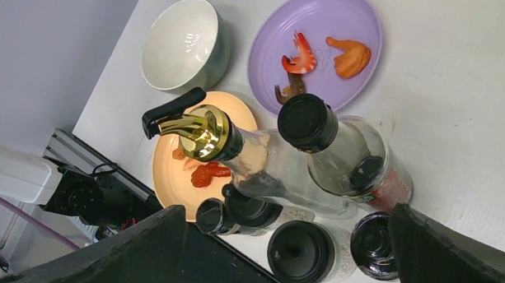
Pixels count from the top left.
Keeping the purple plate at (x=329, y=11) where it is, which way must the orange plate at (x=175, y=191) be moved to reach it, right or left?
right
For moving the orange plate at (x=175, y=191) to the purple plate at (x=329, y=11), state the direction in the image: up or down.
up
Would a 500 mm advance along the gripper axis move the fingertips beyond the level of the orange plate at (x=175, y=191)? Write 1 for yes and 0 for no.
1
